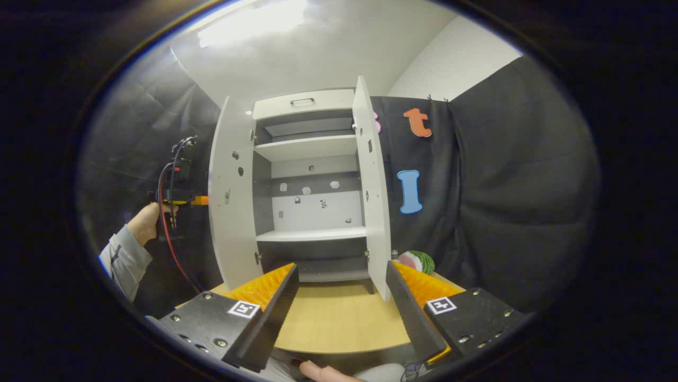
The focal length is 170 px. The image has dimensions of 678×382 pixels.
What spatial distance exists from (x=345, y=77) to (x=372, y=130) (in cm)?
208.5

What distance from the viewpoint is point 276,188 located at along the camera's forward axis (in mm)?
940

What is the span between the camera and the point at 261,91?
66.62 inches

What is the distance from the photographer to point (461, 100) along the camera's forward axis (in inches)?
34.06

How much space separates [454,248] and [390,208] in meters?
0.65

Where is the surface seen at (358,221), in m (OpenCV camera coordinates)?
(0.102, 0.167, 0.935)

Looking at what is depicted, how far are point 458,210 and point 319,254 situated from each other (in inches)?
40.14

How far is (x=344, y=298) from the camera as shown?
62.9 centimetres

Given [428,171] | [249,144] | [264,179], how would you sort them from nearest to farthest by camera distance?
[249,144], [264,179], [428,171]

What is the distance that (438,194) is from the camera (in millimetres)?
1011

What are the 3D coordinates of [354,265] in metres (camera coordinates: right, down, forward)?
(0.075, 0.422, 0.834)

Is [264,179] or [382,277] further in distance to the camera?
[264,179]

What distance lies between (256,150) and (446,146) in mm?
1208

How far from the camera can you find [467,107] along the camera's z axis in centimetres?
82.3

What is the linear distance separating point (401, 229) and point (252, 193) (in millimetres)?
892

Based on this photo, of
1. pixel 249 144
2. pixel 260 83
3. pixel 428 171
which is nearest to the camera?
pixel 249 144

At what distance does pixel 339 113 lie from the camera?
727 millimetres

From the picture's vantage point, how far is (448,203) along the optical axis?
101.6 centimetres

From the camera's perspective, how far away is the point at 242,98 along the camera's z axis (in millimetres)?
1698

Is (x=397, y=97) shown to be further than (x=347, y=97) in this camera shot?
Yes

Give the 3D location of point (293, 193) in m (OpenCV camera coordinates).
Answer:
(-0.265, -0.011, 0.942)

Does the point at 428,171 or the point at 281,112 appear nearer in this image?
the point at 281,112

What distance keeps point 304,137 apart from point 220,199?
2.159ft
